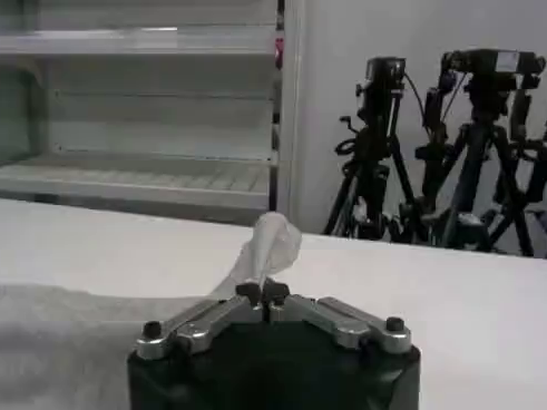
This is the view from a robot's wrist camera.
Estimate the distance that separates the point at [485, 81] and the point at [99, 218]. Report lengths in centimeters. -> Close to 93.5 cm.
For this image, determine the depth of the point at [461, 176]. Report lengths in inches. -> About 39.2 in from the camera.
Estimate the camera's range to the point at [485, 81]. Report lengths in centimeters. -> That's 93.8 cm.
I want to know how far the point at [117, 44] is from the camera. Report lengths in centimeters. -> Looks like 86.2 cm.
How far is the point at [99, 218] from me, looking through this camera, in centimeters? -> I'd say 55.5 cm.
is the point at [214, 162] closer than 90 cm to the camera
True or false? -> False.
